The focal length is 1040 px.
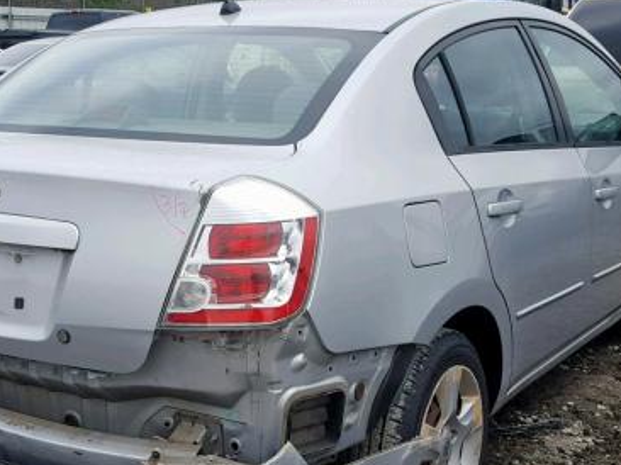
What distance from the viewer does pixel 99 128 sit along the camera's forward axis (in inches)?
113

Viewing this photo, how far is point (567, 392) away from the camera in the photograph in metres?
4.51

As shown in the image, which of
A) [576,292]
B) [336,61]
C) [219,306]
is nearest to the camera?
[219,306]

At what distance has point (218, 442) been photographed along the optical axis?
2359 mm

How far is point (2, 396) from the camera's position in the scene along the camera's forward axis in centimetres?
260

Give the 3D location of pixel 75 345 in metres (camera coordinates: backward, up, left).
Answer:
(-2.34, -0.26, 0.53)

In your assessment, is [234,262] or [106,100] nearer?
[234,262]

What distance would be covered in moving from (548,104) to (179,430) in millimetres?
2024

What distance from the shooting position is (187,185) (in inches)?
91.8

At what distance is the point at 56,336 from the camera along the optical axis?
7.71 ft

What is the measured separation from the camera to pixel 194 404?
2352 mm

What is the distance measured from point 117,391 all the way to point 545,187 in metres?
1.70

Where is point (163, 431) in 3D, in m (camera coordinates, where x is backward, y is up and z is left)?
(-2.40, -0.47, 0.34)

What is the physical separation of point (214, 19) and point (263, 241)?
1.34 meters

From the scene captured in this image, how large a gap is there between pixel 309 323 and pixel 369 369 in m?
0.29

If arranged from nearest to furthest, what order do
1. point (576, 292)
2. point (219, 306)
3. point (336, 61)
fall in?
point (219, 306) < point (336, 61) < point (576, 292)

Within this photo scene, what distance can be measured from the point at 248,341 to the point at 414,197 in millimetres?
689

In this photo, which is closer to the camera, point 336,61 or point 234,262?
point 234,262

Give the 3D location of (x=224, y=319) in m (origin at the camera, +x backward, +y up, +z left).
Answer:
(-2.24, -0.19, 0.19)

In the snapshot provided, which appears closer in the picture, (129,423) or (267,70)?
(129,423)

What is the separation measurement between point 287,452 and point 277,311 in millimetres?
311

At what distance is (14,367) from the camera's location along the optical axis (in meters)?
2.49

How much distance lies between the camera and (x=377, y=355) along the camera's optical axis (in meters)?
2.57
